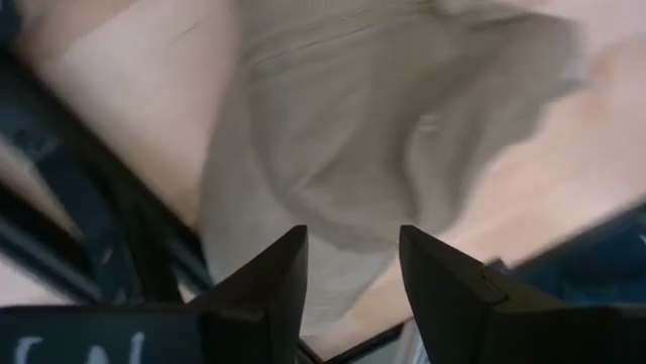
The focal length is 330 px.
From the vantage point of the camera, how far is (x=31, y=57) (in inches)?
5.87

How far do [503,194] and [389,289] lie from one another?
12.0 cm

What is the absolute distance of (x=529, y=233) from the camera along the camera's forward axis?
0.278 m

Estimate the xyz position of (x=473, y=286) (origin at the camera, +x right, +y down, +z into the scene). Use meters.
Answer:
(0.029, 0.020, 0.064)

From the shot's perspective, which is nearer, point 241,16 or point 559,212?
point 241,16

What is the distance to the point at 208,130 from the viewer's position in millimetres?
182

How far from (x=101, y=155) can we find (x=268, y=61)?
0.101m

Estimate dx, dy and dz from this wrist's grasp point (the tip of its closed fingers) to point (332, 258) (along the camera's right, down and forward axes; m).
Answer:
(-0.005, 0.036, 0.139)

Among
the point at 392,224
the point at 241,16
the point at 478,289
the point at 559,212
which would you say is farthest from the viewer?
the point at 559,212

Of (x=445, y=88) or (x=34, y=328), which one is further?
(x=445, y=88)

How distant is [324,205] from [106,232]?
125mm

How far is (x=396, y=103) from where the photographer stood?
0.196 metres

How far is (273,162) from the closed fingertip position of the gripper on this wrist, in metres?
0.105

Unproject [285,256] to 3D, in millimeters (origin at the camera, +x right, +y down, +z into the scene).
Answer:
(-10, 17, 81)

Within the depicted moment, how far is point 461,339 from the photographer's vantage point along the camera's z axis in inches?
2.65

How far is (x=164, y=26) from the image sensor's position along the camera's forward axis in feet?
0.503

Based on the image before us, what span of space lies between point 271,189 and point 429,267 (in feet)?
0.469

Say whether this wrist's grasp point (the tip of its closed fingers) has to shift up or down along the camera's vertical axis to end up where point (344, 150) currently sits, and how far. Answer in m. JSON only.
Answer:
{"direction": "up", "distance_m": 0.041}

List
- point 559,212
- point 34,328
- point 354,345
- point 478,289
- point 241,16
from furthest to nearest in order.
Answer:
point 354,345 → point 559,212 → point 241,16 → point 478,289 → point 34,328

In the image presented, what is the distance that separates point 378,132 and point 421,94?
34 millimetres

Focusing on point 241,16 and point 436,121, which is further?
point 436,121

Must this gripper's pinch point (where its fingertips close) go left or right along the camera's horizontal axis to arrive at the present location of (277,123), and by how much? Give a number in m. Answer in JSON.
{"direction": "left", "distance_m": 0.038}

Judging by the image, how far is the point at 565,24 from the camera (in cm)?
19.2

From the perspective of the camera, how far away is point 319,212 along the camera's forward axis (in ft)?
0.740

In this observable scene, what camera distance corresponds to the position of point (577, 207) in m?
0.275

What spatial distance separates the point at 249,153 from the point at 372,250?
0.402ft

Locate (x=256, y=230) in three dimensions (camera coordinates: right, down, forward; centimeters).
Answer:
(-4.7, 3.0, 22.2)
